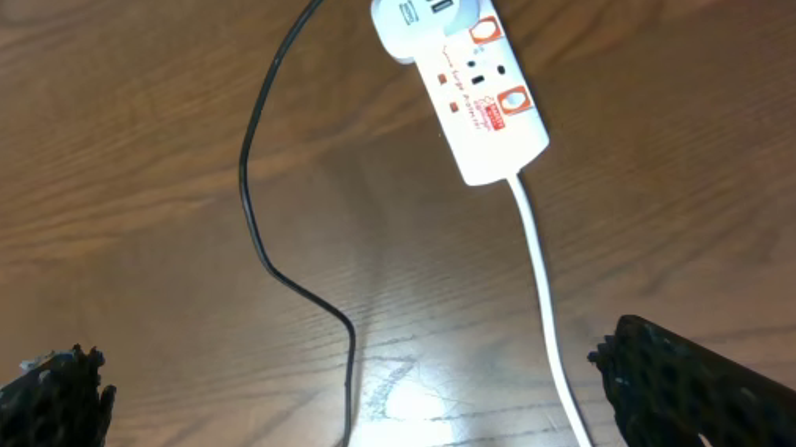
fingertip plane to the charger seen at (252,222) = 11.9in
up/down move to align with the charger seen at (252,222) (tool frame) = down 5.1in
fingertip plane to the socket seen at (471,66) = 11.7in
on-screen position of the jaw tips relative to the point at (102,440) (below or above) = above
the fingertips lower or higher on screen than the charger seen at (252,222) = lower
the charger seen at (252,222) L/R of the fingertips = left
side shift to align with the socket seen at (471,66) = right 3.8in
